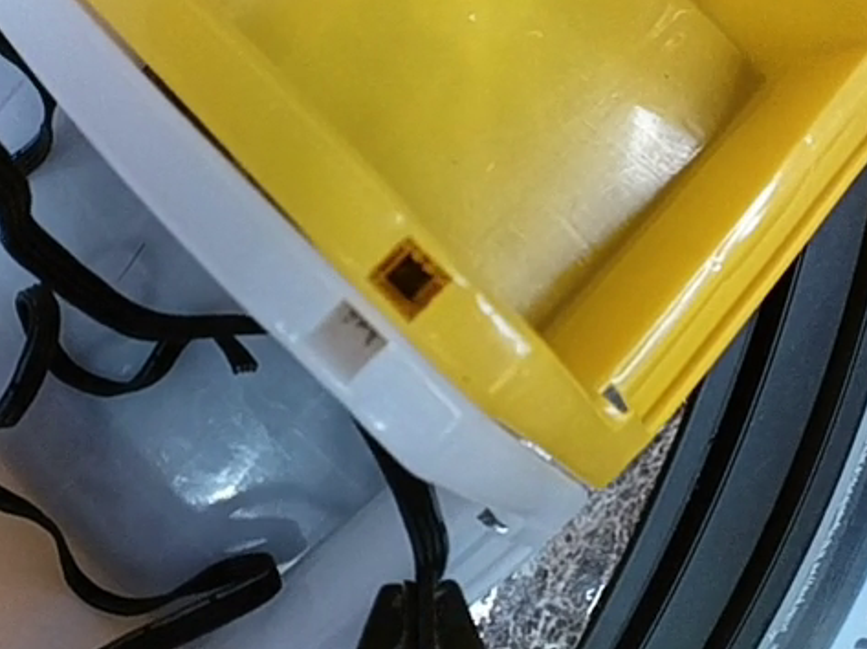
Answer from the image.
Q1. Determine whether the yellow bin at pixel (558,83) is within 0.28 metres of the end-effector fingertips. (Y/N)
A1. Y

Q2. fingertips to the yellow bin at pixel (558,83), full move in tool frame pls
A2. 0.033 metres to the right; 0.070 metres up; 0.087 metres forward

